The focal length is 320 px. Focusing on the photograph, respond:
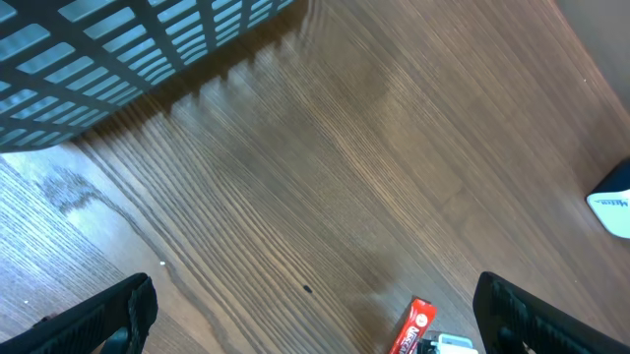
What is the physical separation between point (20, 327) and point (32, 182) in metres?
0.15

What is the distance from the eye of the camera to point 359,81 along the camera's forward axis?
39.6cm

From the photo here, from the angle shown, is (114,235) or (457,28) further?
(457,28)

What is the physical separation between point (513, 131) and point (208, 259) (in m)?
0.43

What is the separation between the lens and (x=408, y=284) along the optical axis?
16.21 inches

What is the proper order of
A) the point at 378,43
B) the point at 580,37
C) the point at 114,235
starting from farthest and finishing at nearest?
the point at 580,37 > the point at 378,43 > the point at 114,235

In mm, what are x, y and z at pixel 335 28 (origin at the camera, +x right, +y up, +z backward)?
(24, 184, -389)

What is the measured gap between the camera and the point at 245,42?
0.37 meters

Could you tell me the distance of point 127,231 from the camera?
1.136 feet

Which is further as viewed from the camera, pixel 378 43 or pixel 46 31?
pixel 378 43

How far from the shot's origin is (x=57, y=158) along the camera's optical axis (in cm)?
33.2

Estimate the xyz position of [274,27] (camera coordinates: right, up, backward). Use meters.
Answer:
(-0.048, 0.178, -0.374)

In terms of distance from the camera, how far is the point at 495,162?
436 mm

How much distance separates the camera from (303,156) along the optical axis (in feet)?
1.26

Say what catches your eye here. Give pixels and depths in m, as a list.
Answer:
- grid-walled basket (108,59): 0.201 m

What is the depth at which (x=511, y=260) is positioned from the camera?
442 millimetres

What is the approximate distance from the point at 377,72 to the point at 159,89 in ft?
0.84

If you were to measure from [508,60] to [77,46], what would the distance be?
48.6 cm
